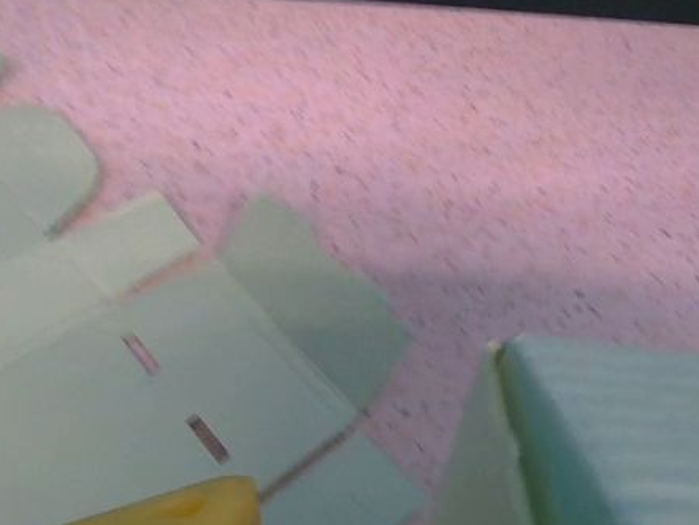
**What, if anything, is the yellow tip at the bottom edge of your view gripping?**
Nothing visible

**Which of pixel 346,164 and the flat slotted panel seen at 70,413 is at the greater distance from the camera?**
pixel 346,164

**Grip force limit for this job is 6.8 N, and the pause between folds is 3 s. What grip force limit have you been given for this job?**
The grip force limit is 6.8 N.

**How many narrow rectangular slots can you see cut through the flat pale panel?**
You can see two narrow slots in the panel.

**Distance from pixel 346,164 to the flat slotted panel seen at 70,413? I need it in centimetres. Round it.**
18

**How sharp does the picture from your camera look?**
Somewhat soft and grainy

